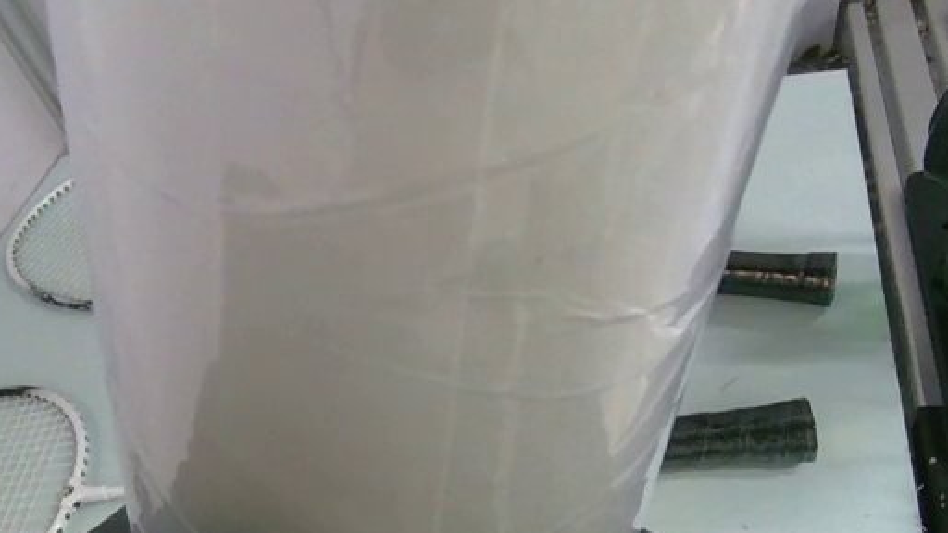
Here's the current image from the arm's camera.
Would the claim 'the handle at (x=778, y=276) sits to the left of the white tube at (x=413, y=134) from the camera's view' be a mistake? yes
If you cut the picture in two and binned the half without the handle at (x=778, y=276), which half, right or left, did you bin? left
